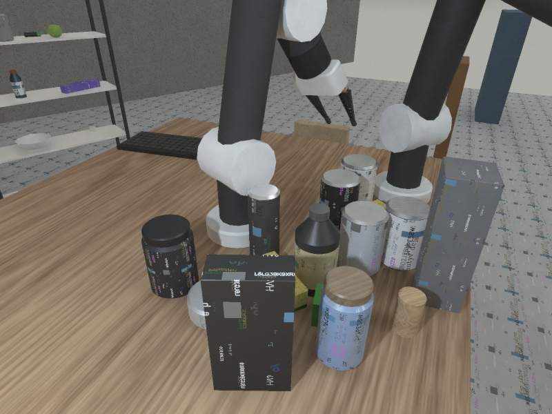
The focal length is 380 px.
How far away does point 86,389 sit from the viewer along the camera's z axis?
460 mm

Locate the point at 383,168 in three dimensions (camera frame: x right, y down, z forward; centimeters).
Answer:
(28.7, -10.4, 101.3)

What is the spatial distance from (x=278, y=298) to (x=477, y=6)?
22.97 inches

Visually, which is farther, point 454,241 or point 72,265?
point 72,265

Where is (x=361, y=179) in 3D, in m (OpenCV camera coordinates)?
(0.172, -0.056, 0.763)

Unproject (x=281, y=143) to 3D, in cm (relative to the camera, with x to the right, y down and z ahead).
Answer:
(1.8, -19.5, 116.4)

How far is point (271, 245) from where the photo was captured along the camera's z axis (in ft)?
2.120

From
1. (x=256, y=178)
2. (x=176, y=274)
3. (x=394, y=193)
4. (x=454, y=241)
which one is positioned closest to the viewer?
(x=454, y=241)

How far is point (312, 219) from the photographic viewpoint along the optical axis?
55.1 centimetres

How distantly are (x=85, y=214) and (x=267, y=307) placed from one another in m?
0.576

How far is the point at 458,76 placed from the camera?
66.51 inches

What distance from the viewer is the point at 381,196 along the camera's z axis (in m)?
0.849

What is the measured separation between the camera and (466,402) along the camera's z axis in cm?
44.8

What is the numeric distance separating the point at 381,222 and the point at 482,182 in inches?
6.26

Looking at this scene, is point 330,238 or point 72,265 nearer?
point 330,238

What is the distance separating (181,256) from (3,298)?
0.294 m

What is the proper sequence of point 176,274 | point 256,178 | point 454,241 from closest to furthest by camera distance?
point 454,241, point 176,274, point 256,178

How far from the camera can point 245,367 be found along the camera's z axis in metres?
0.436

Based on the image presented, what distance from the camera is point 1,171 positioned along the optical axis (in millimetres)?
2416

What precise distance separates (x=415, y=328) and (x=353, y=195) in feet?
0.869

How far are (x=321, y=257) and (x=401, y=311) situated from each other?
130 millimetres

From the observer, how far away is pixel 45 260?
67.0 cm
